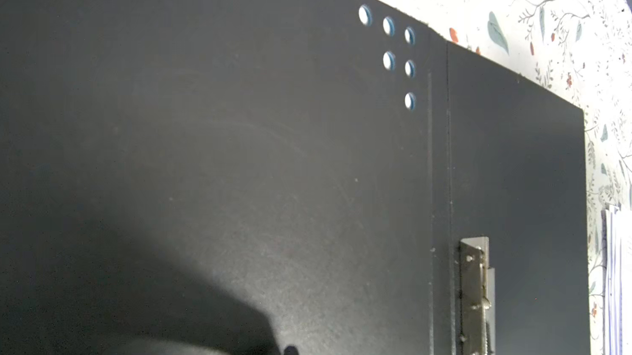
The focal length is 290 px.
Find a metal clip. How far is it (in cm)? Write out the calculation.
Location: (477, 275)
Endpoints: (462, 344), (494, 342)
Apparent size = sqrt((494 - 462)^2 + (344 - 342)^2) = 32 px
True size: about 1.8 cm
Distance = focal length * true size / apparent size = 290 * 1.8 / 32 = 16.3 cm
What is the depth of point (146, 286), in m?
0.08
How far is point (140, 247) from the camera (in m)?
0.08
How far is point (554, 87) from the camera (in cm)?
24.5
